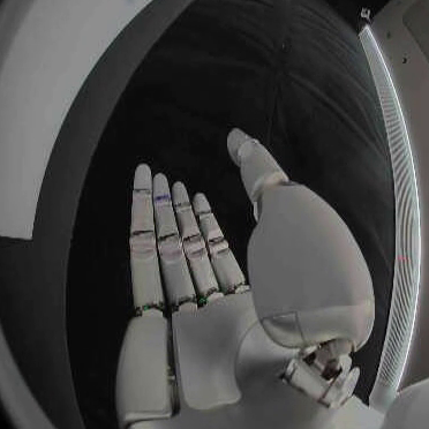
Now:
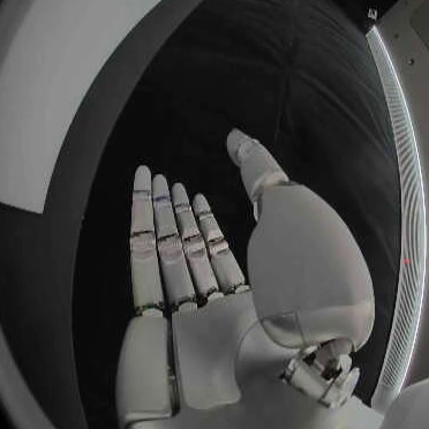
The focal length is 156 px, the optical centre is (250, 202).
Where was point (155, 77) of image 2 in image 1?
[145, 82]
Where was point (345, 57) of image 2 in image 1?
[338, 57]
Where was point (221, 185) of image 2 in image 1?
[213, 191]
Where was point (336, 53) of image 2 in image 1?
[328, 54]
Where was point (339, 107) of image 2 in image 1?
[332, 108]
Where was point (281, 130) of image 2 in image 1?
[274, 133]
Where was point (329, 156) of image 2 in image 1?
[322, 158]
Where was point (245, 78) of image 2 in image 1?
[236, 81]
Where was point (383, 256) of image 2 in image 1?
[378, 256]
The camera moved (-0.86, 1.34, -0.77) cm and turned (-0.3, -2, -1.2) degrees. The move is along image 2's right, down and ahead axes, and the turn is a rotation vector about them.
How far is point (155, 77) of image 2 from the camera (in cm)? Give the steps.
In image 1: (145, 82)
Lens distortion: too large to triangulate
Depth by eye ≈ 55.7 cm
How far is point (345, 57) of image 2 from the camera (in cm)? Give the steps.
In image 1: (338, 57)
Lens distortion: too large to triangulate
Depth by eye ≈ 112.9 cm
